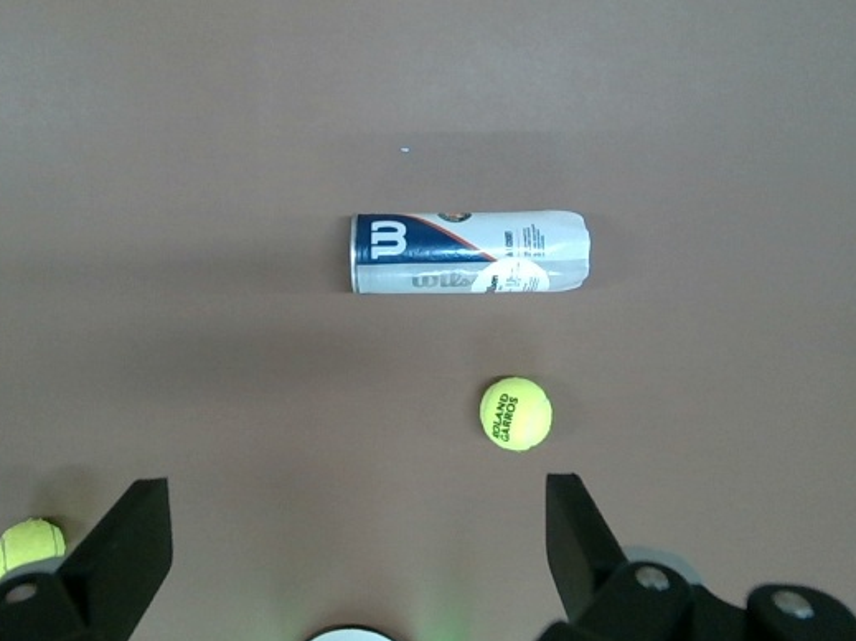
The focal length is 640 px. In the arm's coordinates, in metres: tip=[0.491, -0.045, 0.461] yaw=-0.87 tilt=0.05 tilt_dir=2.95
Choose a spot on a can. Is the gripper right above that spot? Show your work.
Can: at (403, 251)
Going straight down, the gripper lands at: (403, 253)
Error right in the image ≈ 0.000 m
Error up in the image ≈ 0.001 m
Image right, in the arm's axes = (cos(yaw), sin(yaw)) = (cos(-0.87), sin(-0.87)) = (0.645, -0.764)
Image up, in the arm's axes = (-sin(yaw), cos(yaw)) = (0.764, 0.645)
Move = error right × image right + error up × image up = 0.000 × (0.645, -0.764) + 0.001 × (0.764, 0.645) = (0.001, 0.001) m
New position = tip + move = (0.491, -0.045) + (0.001, 0.001) = (0.492, -0.044) m
Distance to move = √(0.001² + 0.001²) = 0.001 m
Lined up (within 0.02 m)? 0.001 < 0.02, so yes
